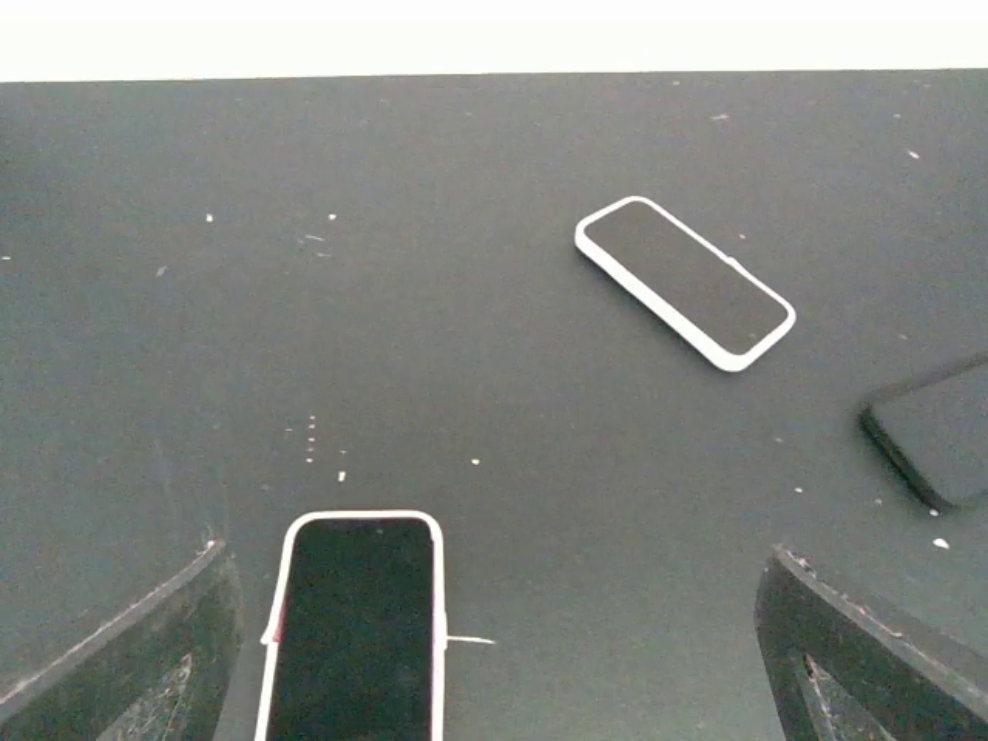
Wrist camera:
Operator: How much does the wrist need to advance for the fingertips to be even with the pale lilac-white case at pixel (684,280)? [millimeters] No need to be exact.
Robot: 338 mm
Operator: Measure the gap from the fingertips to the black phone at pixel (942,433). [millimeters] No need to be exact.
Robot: 381 mm
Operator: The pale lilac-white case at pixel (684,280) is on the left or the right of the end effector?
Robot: right
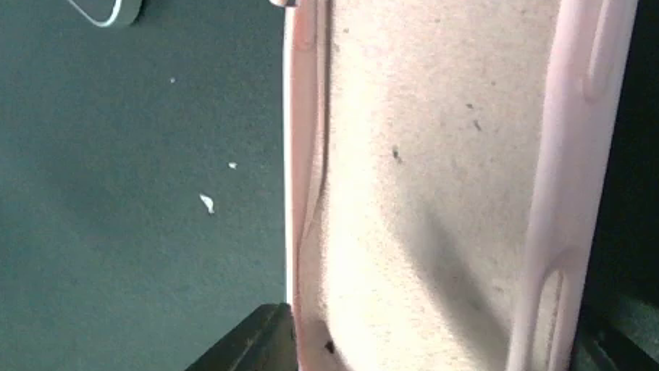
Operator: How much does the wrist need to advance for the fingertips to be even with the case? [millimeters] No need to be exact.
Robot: 25 mm
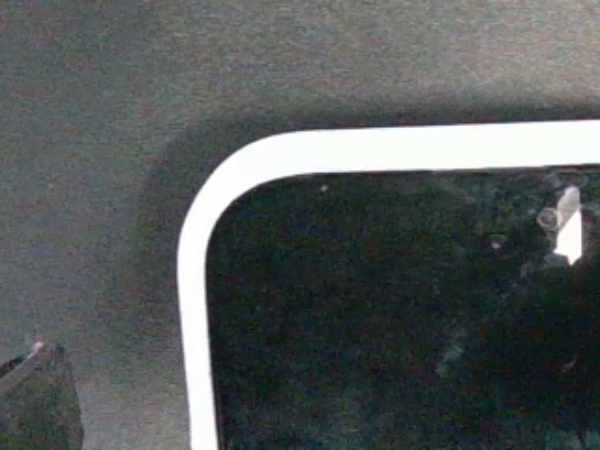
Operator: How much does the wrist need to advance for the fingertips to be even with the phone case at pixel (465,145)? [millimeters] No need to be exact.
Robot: 13 mm
